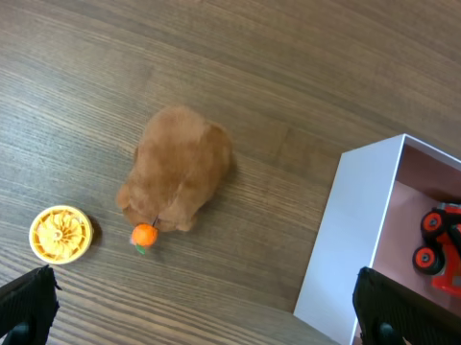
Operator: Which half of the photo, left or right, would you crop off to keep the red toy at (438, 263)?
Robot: left
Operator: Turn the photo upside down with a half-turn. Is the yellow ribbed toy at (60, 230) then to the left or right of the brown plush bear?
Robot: right
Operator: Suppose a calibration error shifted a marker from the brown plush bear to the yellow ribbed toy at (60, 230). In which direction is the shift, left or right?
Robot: left
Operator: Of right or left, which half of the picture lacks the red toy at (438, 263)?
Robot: left
